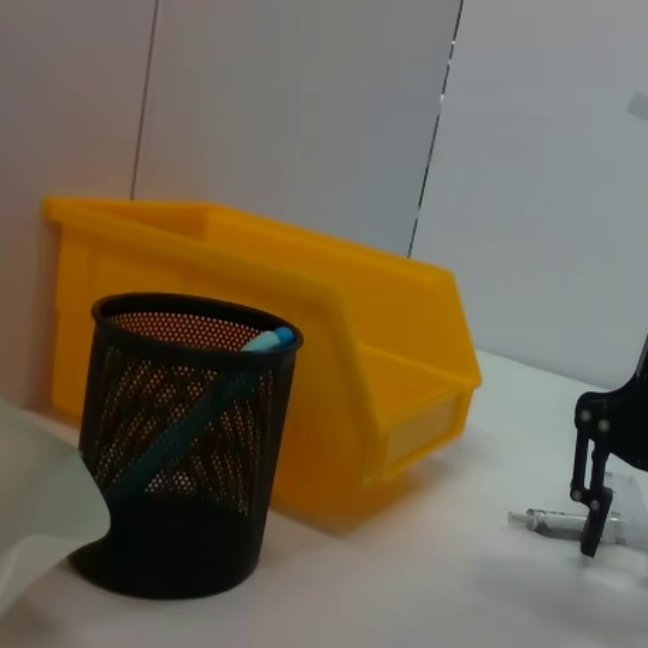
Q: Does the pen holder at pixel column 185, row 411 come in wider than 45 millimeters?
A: Yes.
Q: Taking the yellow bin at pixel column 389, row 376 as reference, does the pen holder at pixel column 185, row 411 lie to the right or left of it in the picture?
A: Left.
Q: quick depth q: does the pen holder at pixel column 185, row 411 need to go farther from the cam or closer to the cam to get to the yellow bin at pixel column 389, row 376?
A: Farther.
